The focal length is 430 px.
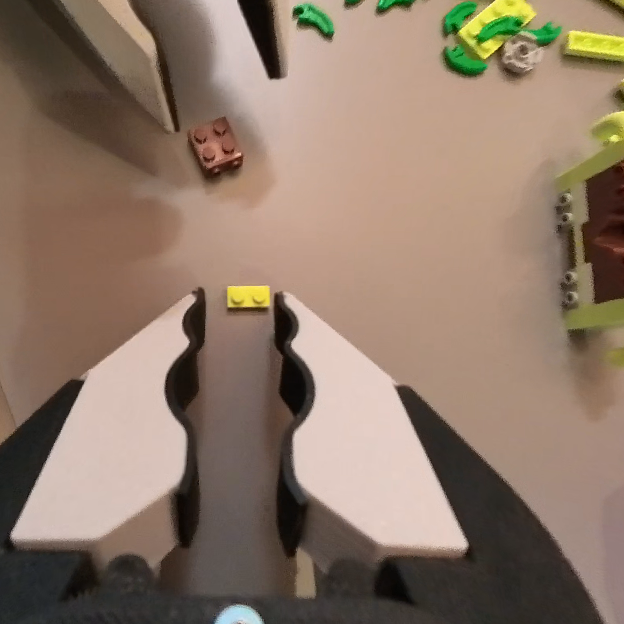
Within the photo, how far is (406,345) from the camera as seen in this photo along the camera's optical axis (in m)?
0.177

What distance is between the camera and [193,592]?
0.469 ft

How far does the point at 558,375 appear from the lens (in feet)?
0.621

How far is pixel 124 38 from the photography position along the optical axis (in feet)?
0.383

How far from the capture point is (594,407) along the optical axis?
19.1 centimetres

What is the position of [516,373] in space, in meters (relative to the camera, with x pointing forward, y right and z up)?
(0.186, 0.077, -0.026)

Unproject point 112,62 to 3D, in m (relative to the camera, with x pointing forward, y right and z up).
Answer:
(0.121, -0.059, 0.072)

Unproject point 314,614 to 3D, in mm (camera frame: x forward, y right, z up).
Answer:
(50, 0, -36)

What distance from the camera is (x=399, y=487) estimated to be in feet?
0.241

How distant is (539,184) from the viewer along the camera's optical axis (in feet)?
0.661

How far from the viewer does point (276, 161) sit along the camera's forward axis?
176 mm

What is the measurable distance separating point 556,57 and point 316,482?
22.0cm

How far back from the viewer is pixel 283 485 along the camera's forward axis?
78 mm
